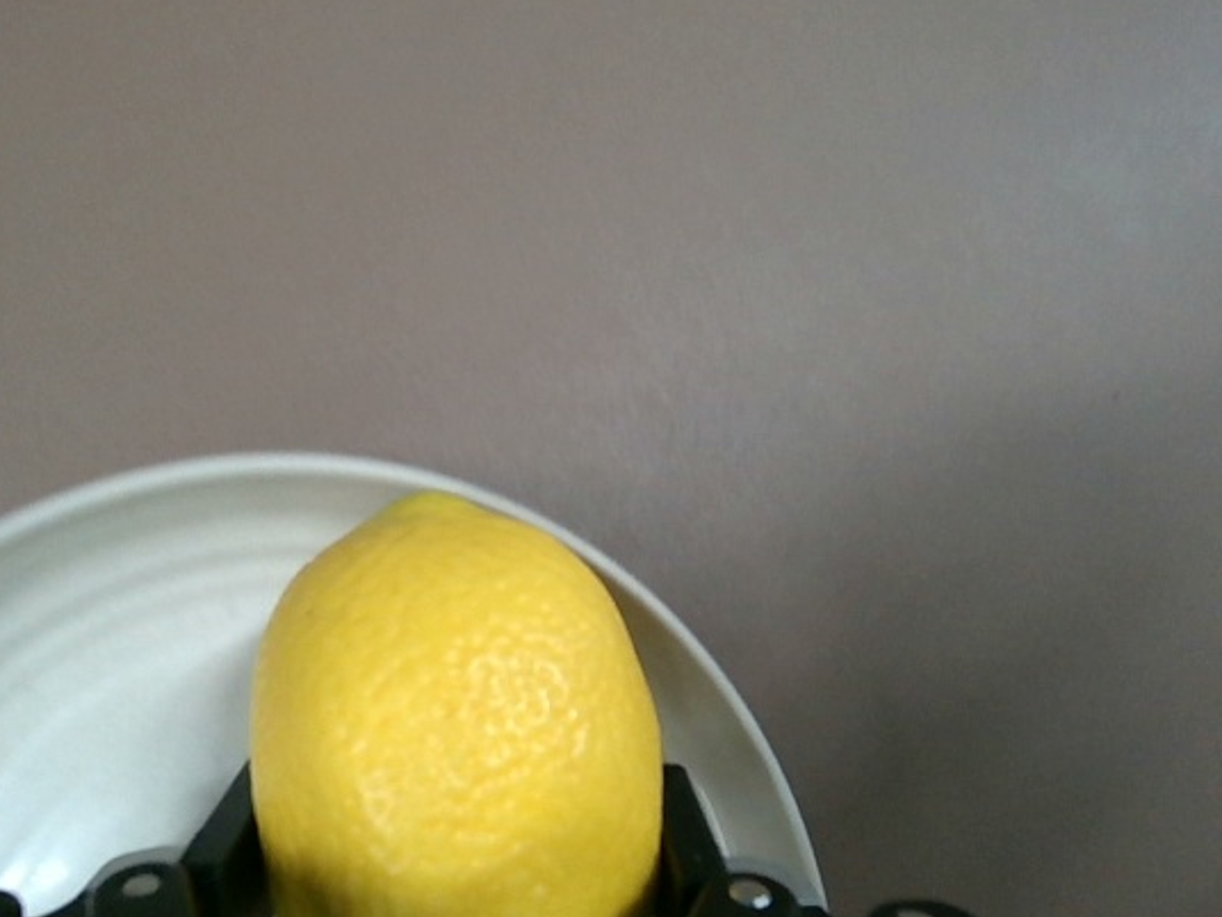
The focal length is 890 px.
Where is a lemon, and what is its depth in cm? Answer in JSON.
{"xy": [457, 744], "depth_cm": 11.5}
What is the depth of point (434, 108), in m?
0.205
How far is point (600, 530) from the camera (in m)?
0.192
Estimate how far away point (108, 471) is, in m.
0.172
